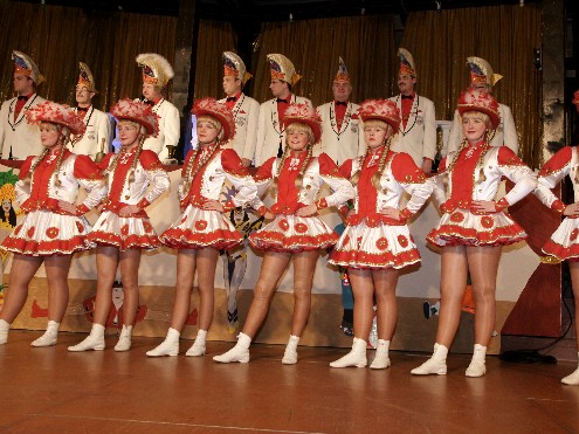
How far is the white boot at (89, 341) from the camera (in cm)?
375.7
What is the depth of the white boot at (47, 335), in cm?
390.9
